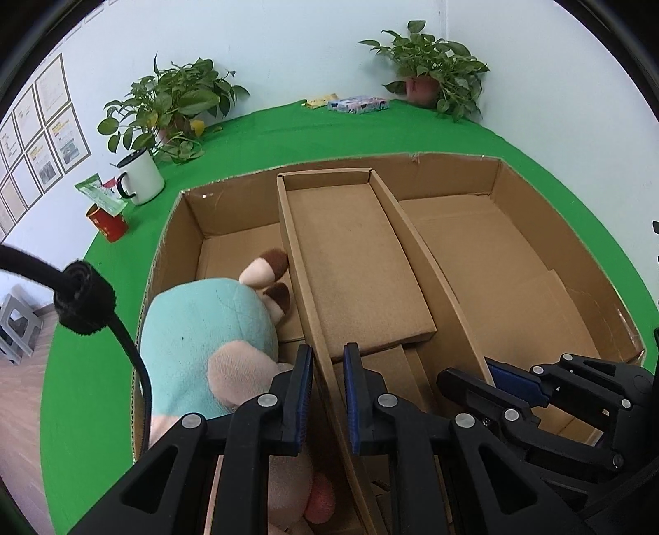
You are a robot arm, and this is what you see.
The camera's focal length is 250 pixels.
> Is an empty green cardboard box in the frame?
No.
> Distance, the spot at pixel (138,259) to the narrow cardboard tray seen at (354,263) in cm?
Approx. 37.7 cm.
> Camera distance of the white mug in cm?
Approx. 42.5 cm.
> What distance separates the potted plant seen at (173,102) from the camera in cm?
Approx. 54.6 cm.
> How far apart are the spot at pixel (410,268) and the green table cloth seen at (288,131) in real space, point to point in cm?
Approx. 64.8 cm.
